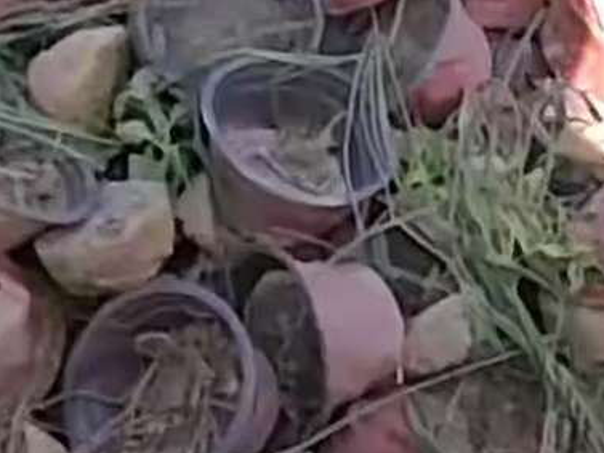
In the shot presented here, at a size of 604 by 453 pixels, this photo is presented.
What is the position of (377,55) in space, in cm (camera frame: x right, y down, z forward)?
(4.3, -9.8, 72.3)

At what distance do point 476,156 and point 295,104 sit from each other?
110 millimetres

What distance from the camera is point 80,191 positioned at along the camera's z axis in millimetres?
701

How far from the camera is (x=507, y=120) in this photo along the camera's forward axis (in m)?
0.75

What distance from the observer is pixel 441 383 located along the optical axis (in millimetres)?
700

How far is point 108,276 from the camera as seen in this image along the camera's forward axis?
65.5 cm

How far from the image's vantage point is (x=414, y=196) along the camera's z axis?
71.9 cm

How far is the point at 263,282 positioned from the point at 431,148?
0.415 ft

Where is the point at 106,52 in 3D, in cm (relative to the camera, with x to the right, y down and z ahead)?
(-10.8, -9.7, 72.5)

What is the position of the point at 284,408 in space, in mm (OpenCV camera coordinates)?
(-9, 97, 681)

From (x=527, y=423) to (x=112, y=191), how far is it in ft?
0.87

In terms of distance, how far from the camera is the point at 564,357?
2.265 feet

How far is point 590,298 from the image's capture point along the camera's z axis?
2.270 ft

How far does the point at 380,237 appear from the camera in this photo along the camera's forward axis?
27.53 inches

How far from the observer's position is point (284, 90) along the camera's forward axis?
742 mm

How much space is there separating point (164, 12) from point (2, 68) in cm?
9.6
